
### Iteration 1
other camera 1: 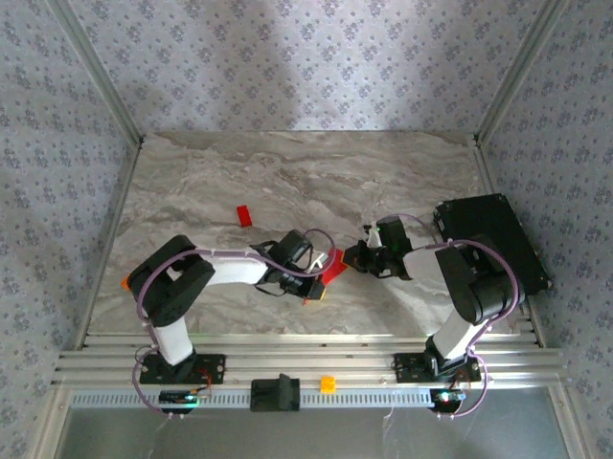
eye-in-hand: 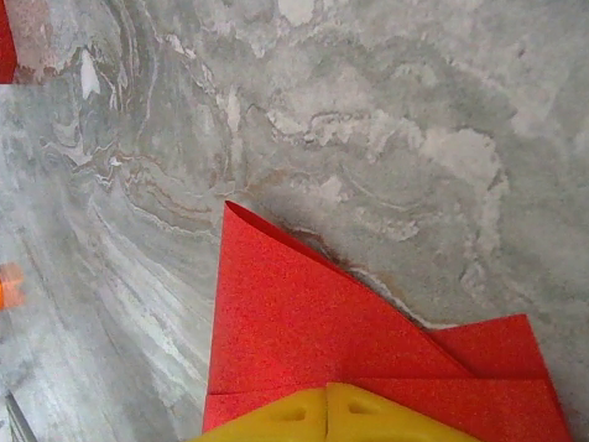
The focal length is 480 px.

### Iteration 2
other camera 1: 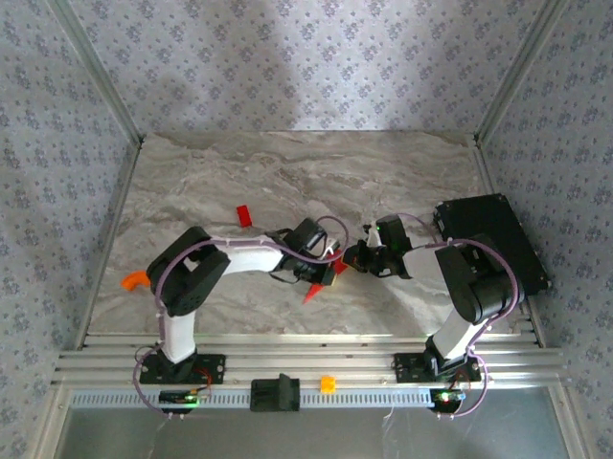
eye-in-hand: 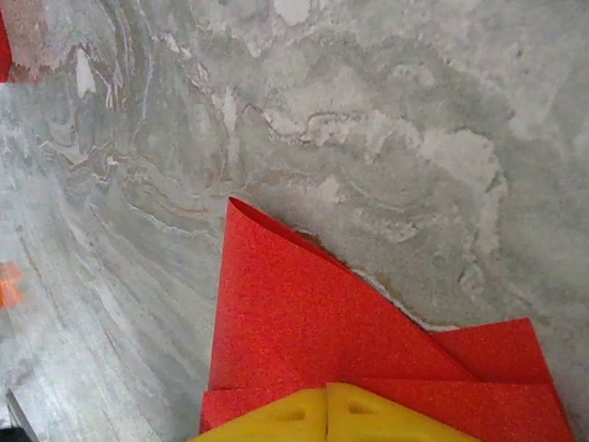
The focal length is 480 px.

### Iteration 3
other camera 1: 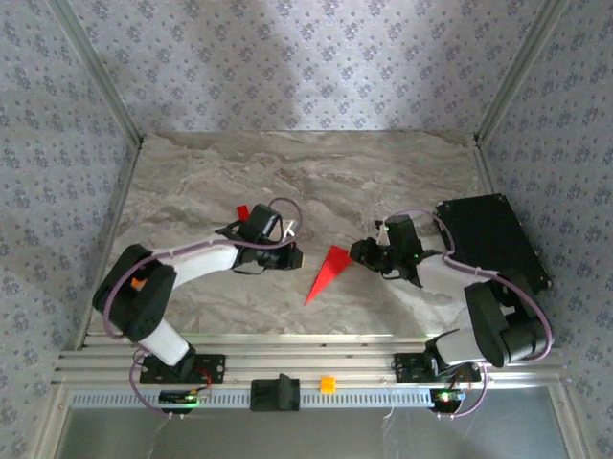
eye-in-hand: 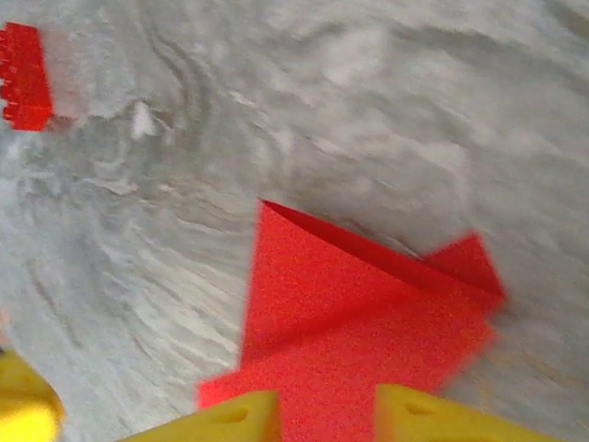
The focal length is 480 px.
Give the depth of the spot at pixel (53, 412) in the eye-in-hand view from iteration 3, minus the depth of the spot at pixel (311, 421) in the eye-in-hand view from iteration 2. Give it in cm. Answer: 10.6 cm
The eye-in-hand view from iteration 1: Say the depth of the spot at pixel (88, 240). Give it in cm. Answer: ~22.3 cm
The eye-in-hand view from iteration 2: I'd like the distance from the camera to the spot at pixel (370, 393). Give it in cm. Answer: ~8.5 cm
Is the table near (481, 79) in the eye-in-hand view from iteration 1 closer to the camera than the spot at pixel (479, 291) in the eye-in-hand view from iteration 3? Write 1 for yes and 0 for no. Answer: 1
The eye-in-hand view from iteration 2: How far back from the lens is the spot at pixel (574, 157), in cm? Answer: ~5.4 cm
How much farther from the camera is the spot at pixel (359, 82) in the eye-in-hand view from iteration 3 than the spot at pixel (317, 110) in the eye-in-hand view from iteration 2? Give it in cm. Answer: 5.1 cm
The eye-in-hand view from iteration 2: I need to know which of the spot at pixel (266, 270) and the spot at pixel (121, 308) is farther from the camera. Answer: the spot at pixel (121, 308)
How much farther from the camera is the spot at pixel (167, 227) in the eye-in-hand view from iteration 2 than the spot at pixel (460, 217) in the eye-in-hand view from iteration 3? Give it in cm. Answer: 3.1 cm
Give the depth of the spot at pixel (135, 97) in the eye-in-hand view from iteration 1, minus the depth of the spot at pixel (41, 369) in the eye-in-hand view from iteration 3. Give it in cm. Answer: -23.3 cm
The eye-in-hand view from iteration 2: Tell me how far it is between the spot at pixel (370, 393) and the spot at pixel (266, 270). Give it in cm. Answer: ~3.1 cm
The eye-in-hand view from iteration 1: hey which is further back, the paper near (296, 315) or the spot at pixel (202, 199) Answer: the spot at pixel (202, 199)
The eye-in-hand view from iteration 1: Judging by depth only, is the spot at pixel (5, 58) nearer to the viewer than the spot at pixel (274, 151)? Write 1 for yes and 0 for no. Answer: 0
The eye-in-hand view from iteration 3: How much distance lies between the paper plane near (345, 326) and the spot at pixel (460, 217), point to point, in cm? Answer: ~4.1 cm
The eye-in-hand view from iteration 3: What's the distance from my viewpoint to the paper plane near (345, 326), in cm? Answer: ~12.6 cm
